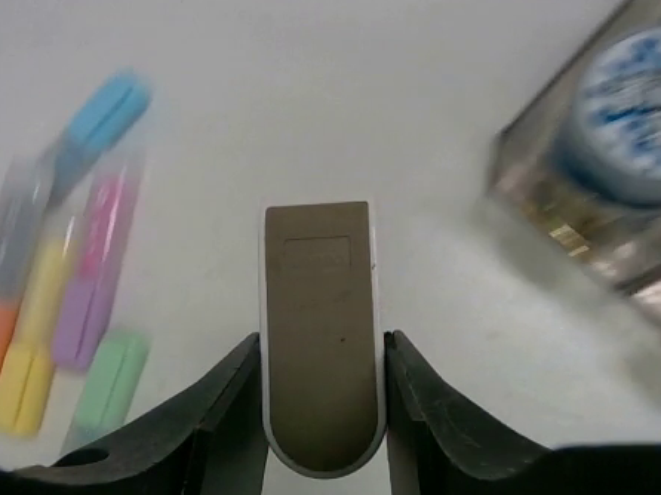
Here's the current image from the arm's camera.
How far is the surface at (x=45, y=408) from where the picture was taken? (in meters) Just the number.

0.297

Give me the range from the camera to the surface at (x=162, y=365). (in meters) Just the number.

0.293

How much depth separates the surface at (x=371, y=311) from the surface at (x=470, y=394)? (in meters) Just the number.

0.129

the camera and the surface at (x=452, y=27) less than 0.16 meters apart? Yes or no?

No

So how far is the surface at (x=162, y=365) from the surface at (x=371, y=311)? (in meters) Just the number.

0.189

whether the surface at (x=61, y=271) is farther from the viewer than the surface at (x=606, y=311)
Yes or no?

Yes

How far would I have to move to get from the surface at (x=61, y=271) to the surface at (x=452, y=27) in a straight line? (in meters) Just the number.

0.239

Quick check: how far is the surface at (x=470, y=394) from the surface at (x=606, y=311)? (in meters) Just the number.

0.073

